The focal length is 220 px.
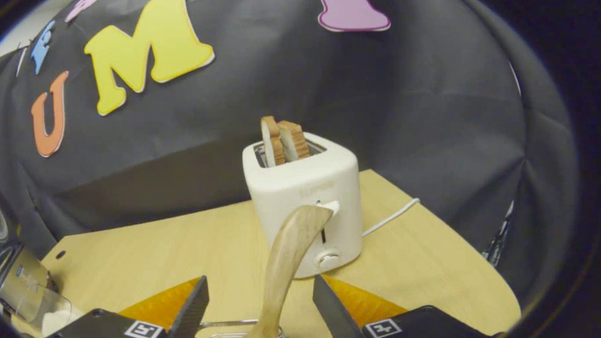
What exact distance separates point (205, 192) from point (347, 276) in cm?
37.9

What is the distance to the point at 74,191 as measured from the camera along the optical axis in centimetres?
41.3

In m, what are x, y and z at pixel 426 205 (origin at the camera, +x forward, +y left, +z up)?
(0.494, -0.336, -0.090)

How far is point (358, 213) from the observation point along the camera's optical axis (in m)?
0.24

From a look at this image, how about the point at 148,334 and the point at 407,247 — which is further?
the point at 407,247

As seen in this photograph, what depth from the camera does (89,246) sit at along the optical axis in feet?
1.19

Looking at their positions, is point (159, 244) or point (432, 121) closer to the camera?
point (159, 244)

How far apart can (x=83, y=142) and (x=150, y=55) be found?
0.34 m

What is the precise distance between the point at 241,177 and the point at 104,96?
438 mm

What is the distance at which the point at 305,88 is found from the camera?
1.271 feet

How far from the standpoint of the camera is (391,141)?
46.6 cm

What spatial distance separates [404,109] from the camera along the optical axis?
0.42 meters

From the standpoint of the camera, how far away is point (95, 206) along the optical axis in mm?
447

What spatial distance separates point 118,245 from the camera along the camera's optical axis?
1.209ft

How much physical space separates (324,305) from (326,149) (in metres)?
0.19

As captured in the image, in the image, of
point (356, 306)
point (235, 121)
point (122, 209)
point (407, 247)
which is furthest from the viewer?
point (122, 209)

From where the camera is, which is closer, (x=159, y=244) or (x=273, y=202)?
(x=273, y=202)

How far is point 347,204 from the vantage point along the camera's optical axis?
0.720 feet

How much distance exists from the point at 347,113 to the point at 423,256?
324 millimetres

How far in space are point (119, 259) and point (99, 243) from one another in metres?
0.19

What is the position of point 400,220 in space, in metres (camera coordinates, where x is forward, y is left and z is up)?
(0.327, -0.171, -0.087)

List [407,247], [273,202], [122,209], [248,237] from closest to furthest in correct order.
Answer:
[273,202] < [407,247] < [248,237] < [122,209]

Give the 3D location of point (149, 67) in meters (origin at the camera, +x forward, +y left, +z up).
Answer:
(0.338, 0.301, 0.270)
